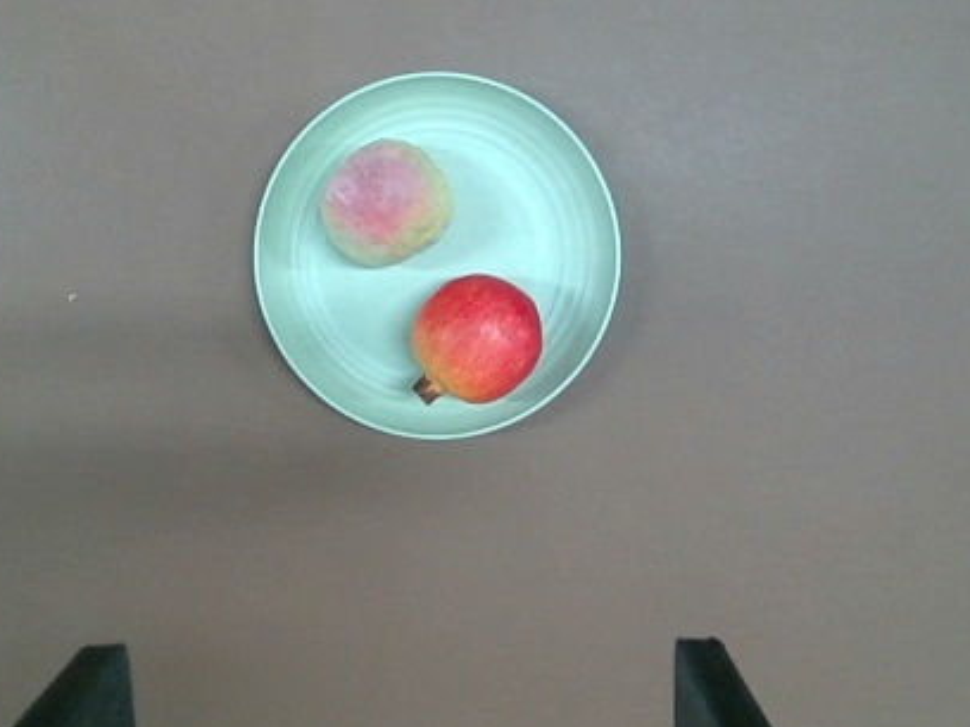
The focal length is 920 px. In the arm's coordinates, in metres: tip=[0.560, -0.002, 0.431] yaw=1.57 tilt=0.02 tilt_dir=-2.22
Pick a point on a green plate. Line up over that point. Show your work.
Green plate: pixel (536, 219)
Spot straight below the gripper: (451, 363)
Gap right in the picture ≈ 0.053 m
Gap up in the picture ≈ 0.082 m
Picture right, in the arm's axes = (cos(yaw), sin(yaw)) = (cos(1.57), sin(1.57)) = (0.001, 1.000)
Picture up, in the arm's axes = (-sin(yaw), cos(yaw)) = (-1.000, 0.001)
Move = gap right × picture right + gap up × picture up = 0.053 × (0.001, 1.000) + 0.082 × (-1.000, 0.001) = (-0.082, 0.053) m
Goal = tip + move = (0.560, -0.002) + (-0.082, 0.053) = (0.478, 0.051) m
Distance to move = √((-0.082)² + 0.053²) = 0.098 m
Lined up before the move (within 0.02 m)? 0.098 ≥ 0.02, so no
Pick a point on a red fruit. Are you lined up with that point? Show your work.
Red fruit: pixel (476, 333)
Spot straight below the gripper: (451, 363)
Gap right in the picture ≈ 0.015 m
Gap up in the picture ≈ 0.018 m
Picture right, in the arm's axes = (cos(yaw), sin(yaw)) = (cos(1.57), sin(1.57)) = (0.001, 1.000)
Picture up, in the arm's axes = (-sin(yaw), cos(yaw)) = (-1.000, 0.001)
Move = gap right × picture right + gap up × picture up = 0.015 × (0.001, 1.000) + 0.018 × (-1.000, 0.001) = (-0.018, 0.015) m
Goal = tip + move = (0.560, -0.002) + (-0.018, 0.015) = (0.542, 0.013) m
Distance to move = √((-0.018)² + 0.015²) = 0.023 m
Lined up (within 0.02 m)? 0.023 ≥ 0.02, so no
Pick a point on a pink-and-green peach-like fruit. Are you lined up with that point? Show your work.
Pink-and-green peach-like fruit: pixel (388, 203)
Spot straight below the gripper: (451, 363)
Gap right in the picture ≈ -0.034 m
Gap up in the picture ≈ 0.092 m
Picture right, in the arm's axes = (cos(yaw), sin(yaw)) = (cos(1.57), sin(1.57)) = (0.001, 1.000)
Picture up, in the arm's axes = (-sin(yaw), cos(yaw)) = (-1.000, 0.001)
Move = gap right × picture right + gap up × picture up = -0.034 × (0.001, 1.000) + 0.092 × (-1.000, 0.001) = (-0.092, -0.034) m
Goal = tip + move = (0.560, -0.002) + (-0.092, -0.034) = (0.468, -0.036) m
Distance to move = √((-0.092)² + (-0.034)²) = 0.098 m
Lined up (within 0.02 m)? 0.098 ≥ 0.02, so no
